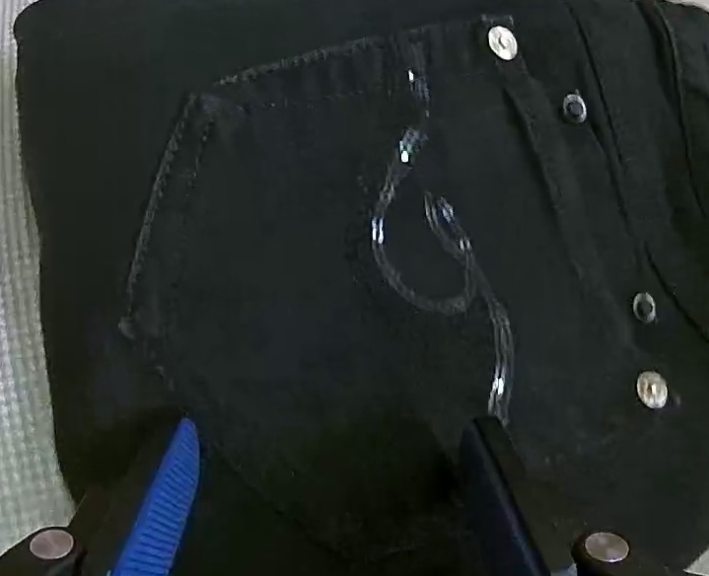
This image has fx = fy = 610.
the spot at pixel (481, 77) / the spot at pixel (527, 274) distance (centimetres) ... 5.9
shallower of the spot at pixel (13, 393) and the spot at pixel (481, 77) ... spot at pixel (13, 393)
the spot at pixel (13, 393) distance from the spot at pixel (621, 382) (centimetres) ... 16.3
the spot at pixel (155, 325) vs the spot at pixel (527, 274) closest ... spot at pixel (155, 325)
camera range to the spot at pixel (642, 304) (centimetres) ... 16.8
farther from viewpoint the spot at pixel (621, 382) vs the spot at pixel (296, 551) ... spot at pixel (621, 382)
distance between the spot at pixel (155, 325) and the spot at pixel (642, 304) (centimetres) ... 13.6
